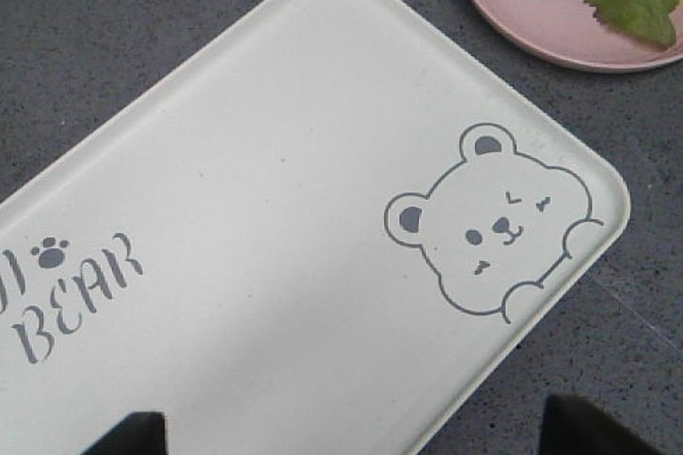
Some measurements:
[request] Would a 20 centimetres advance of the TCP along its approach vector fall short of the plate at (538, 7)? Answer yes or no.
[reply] yes
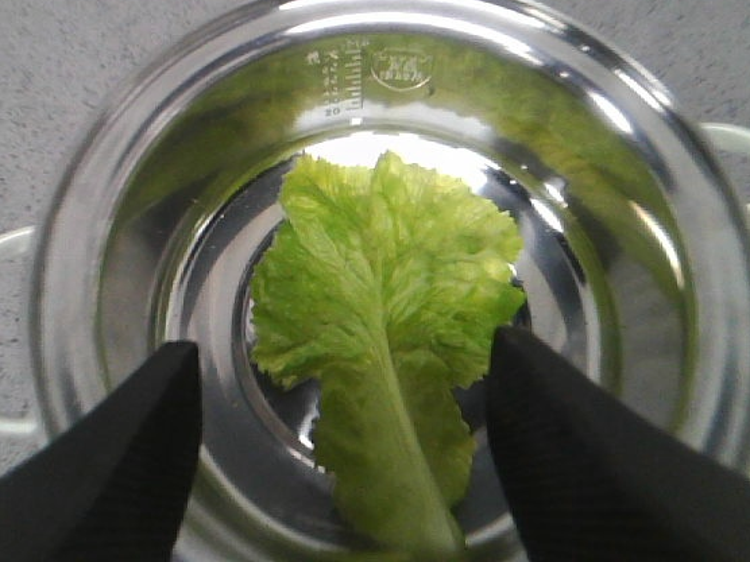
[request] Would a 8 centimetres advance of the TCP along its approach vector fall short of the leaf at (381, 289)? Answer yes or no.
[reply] yes
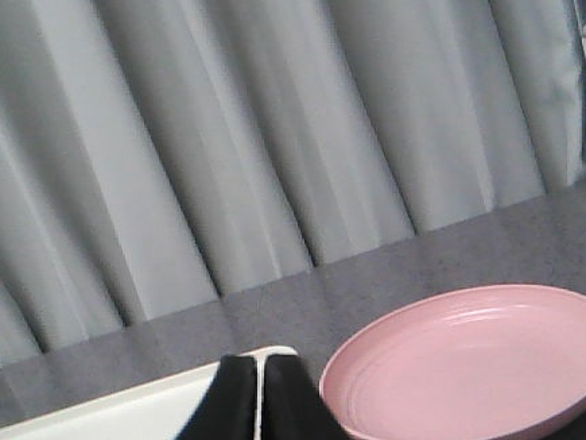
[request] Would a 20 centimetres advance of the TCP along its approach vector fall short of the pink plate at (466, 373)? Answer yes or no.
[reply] yes
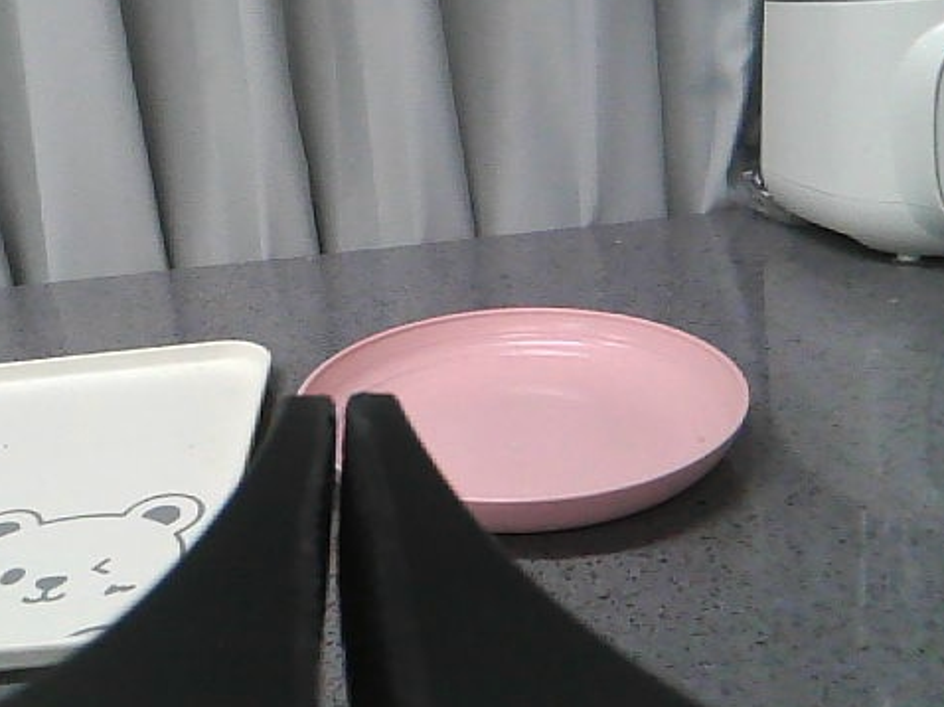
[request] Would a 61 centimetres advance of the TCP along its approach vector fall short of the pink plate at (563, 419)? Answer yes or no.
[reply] no
